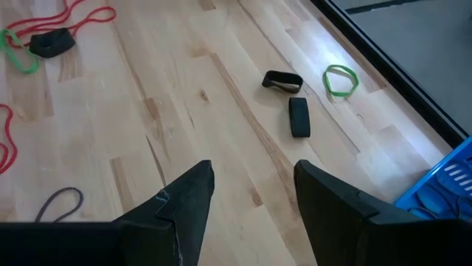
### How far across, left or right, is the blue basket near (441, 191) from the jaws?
right by 23 centimetres

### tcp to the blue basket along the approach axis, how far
14 centimetres

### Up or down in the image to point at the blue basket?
down

